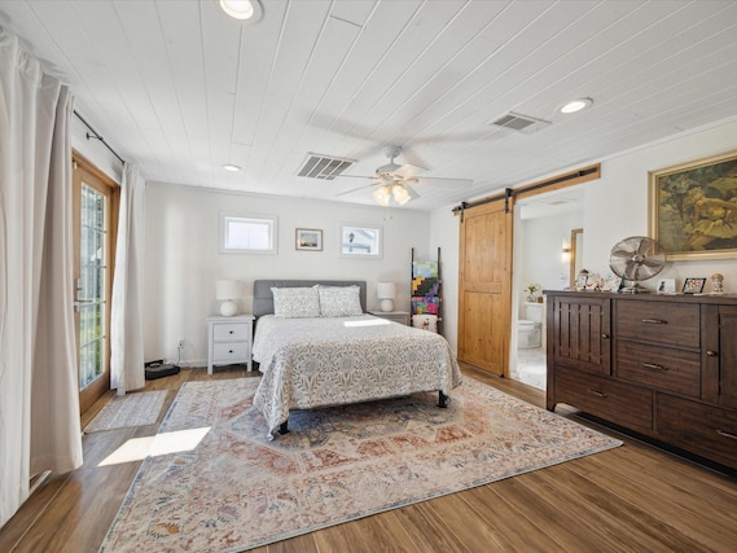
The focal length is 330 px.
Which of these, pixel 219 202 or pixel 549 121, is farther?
pixel 219 202

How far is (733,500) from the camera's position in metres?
1.93

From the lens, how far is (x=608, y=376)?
9.16 feet

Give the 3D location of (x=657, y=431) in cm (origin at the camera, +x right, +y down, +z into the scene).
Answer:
(209, 112, 247)

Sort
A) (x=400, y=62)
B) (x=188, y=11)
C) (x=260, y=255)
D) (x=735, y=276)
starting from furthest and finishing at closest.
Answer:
1. (x=260, y=255)
2. (x=735, y=276)
3. (x=400, y=62)
4. (x=188, y=11)

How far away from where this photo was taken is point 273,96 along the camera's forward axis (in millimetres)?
2211

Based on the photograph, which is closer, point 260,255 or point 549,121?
point 549,121

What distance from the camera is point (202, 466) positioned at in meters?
2.12

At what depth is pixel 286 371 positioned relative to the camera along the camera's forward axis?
254cm

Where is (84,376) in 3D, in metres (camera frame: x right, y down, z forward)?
(-2.62, 0.92, 3.03)

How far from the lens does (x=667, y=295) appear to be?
2.42 metres

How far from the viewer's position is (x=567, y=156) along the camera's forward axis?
3.30 meters

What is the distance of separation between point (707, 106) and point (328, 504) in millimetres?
3505

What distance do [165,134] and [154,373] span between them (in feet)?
8.96

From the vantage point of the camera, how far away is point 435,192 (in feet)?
15.2

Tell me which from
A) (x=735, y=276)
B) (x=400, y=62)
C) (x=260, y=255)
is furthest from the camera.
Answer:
(x=260, y=255)

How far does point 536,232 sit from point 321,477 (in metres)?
6.41

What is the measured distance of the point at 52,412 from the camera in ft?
6.41

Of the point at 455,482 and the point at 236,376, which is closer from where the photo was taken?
the point at 455,482

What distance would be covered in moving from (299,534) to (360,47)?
7.97 ft

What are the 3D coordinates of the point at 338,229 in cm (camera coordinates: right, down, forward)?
(-48, -74, 533)

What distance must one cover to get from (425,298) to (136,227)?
4065 millimetres

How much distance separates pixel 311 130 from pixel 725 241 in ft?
10.5
